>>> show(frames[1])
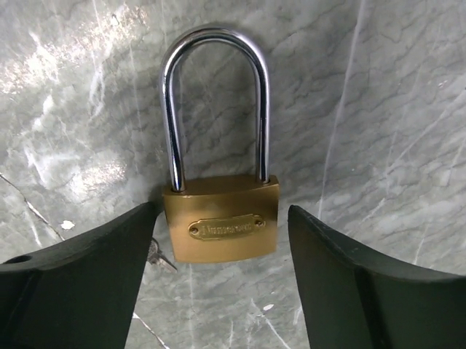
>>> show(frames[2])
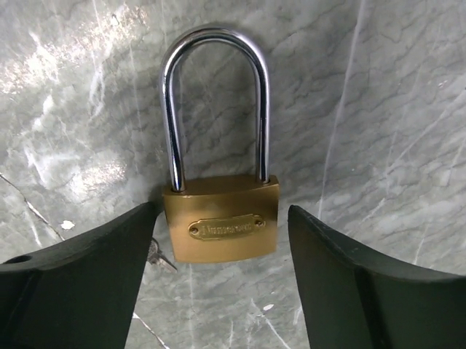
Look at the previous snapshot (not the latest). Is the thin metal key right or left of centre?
Left.
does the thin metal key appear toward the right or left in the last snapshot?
Left.
